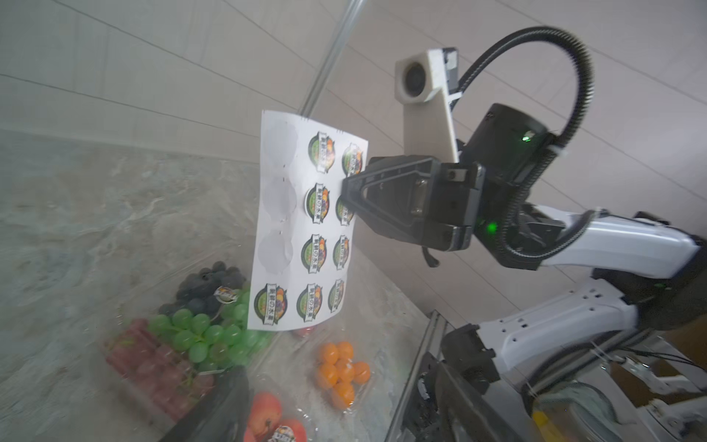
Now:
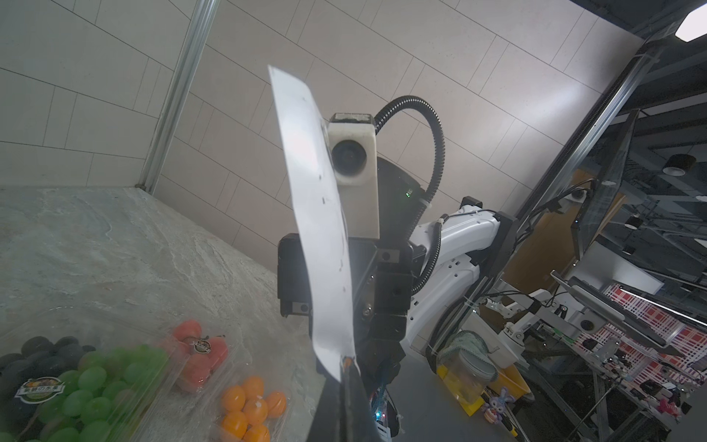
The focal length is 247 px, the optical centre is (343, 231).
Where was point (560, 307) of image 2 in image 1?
out of view
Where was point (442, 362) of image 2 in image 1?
[542, 407]
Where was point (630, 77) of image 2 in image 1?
out of view
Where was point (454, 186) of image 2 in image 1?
[605, 204]
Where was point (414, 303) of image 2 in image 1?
[522, 327]
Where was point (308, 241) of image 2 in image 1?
moved
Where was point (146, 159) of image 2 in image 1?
hidden
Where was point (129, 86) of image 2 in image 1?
[285, 83]
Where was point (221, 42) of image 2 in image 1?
[359, 41]
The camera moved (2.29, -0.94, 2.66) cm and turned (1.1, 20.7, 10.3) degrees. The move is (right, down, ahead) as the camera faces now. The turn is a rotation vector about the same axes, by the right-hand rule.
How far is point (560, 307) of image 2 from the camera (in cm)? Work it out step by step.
In image 1: out of view, so can't triangulate
Depth: about 61.6 cm
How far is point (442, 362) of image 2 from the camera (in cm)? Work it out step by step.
In image 1: (542, 407)
Lens distortion: small, but non-square pixels can throw off triangulation
Depth: about 67.8 cm
